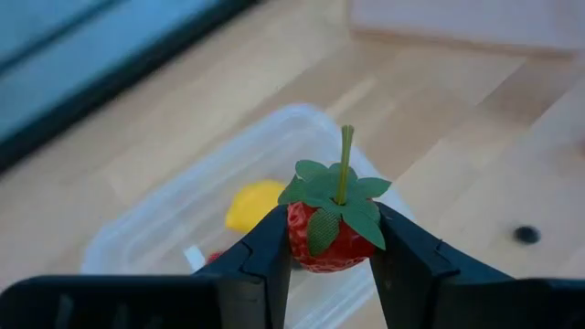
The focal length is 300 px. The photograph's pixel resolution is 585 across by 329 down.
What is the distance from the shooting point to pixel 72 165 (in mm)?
270

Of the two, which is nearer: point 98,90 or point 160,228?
point 160,228

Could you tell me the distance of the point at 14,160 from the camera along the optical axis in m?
0.269

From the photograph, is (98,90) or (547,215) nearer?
(547,215)

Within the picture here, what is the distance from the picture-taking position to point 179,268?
0.241 meters

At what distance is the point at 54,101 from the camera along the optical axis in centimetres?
28.3

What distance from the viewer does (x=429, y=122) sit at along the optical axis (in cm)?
28.1

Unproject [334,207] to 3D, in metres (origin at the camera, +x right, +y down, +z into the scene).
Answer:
(0.012, 0.012, 0.089)

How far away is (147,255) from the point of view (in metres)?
0.245

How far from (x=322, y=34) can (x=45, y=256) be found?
1.078ft

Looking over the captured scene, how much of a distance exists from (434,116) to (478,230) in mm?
110

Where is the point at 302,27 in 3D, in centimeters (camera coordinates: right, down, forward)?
(0.7, -15.0, 31.8)

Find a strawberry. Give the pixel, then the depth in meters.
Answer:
[329,231], 0.086 meters

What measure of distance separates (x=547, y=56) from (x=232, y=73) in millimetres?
323

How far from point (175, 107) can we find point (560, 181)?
36.3cm

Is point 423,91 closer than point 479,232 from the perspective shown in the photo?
No

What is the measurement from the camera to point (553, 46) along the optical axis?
29.5 cm

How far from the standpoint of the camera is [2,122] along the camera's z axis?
0.273 metres
